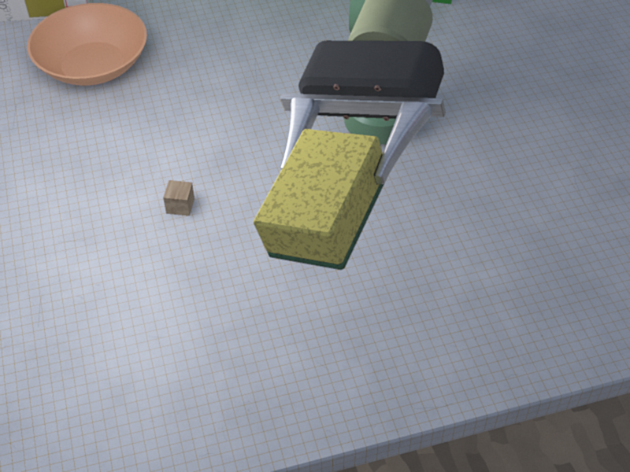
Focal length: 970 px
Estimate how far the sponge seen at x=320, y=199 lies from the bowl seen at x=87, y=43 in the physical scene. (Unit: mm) 620 mm.
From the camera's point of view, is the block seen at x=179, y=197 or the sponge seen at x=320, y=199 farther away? The block.
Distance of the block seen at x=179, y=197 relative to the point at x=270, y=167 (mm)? 115 mm.
